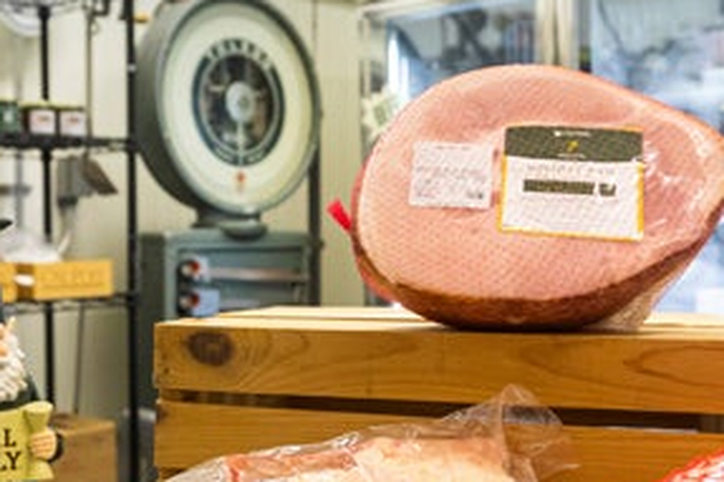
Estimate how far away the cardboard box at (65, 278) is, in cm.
288.9
